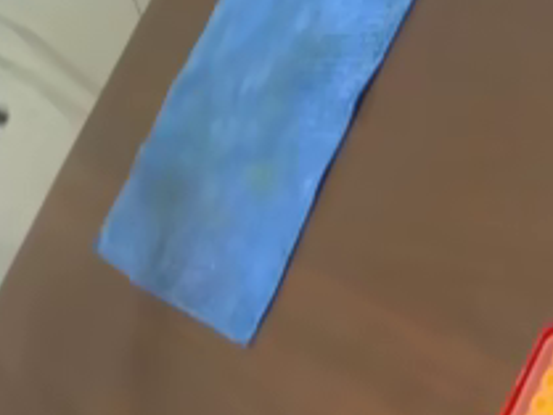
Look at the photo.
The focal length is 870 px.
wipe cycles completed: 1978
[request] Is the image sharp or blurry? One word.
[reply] Blurry
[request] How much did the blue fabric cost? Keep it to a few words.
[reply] Can't tell from the photo
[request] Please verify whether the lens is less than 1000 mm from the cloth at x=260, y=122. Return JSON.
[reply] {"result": true}
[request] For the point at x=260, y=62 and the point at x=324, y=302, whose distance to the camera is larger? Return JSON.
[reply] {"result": "point at x=260, y=62"}
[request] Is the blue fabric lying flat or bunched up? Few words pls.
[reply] Lying flat
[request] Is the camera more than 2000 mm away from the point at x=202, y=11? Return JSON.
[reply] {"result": false}
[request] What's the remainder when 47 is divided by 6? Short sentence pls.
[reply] The remainder is 5.
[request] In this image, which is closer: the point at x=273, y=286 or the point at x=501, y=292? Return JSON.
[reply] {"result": "point at x=501, y=292"}
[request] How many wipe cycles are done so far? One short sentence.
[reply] 1978 wipe cycles have been completed.
